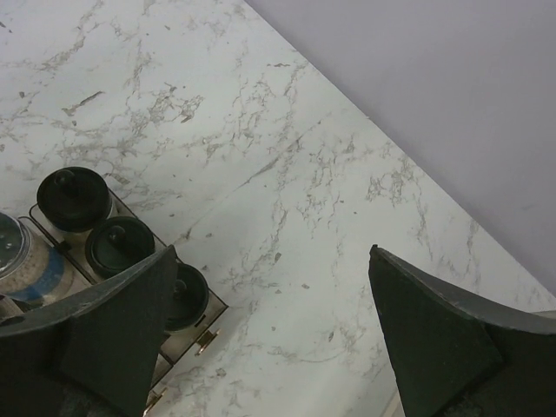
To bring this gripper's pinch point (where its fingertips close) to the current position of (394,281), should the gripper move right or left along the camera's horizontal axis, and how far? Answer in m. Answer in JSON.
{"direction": "right", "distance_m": 0.043}

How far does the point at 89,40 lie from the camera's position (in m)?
0.525

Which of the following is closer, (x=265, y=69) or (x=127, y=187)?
(x=127, y=187)

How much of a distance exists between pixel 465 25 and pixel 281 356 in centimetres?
49.2

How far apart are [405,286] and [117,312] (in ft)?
0.284

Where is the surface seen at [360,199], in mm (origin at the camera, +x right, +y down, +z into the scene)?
(137, -16, 553)

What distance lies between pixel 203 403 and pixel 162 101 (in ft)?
1.384

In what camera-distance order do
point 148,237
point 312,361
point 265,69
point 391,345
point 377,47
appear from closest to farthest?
point 391,345
point 148,237
point 312,361
point 377,47
point 265,69

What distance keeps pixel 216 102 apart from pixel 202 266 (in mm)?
266

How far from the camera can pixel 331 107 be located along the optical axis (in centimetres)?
61.0

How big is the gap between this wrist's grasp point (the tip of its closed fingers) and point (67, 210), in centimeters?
26.1

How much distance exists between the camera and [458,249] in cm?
57.0

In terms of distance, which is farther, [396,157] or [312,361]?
[396,157]

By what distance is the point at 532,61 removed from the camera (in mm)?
418

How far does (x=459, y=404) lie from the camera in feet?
0.255

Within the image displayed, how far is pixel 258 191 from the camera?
1.668 feet

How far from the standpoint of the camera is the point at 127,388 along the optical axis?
0.328ft

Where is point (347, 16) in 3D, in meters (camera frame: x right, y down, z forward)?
(0.114, -0.309, 0.542)

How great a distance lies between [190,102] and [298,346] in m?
0.393

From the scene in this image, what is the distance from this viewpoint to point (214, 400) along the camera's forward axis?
1.289 ft

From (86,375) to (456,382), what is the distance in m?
0.087

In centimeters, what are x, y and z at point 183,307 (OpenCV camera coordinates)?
(-8.6, 9.1, 31.4)

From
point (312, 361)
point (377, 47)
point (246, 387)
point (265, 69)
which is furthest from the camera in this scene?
point (265, 69)

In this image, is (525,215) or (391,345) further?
(525,215)

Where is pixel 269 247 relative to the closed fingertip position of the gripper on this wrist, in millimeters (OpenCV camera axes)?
(-8, 33, 332)

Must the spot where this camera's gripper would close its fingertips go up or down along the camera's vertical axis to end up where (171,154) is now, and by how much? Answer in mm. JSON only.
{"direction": "up", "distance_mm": 100}

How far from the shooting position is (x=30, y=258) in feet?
0.933
